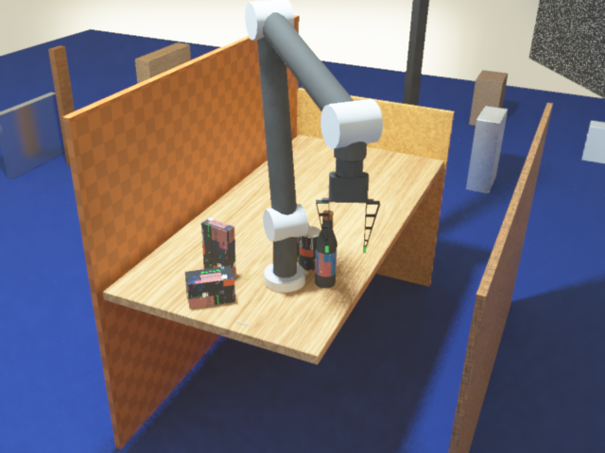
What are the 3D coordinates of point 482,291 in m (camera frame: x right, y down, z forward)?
(0.376, 0.135, 1.396)

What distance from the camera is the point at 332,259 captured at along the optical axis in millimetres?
1874

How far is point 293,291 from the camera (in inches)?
74.61

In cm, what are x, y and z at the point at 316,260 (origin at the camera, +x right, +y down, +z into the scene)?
(3.9, 9.5, 189.3)

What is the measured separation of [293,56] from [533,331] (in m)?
1.78

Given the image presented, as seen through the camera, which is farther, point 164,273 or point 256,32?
point 164,273

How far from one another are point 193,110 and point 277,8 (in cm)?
59.7

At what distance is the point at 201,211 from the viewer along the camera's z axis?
234.0 cm

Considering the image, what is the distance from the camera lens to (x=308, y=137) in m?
2.95

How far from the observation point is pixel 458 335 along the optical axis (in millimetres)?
2738

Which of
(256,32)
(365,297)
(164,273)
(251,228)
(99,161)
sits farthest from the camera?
(365,297)

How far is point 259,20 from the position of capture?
5.364 feet

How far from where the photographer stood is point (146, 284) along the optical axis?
1915mm

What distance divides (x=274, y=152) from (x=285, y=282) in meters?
0.37

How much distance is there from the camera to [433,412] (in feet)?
7.71

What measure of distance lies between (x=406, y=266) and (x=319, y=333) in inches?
54.65

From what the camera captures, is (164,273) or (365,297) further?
(365,297)
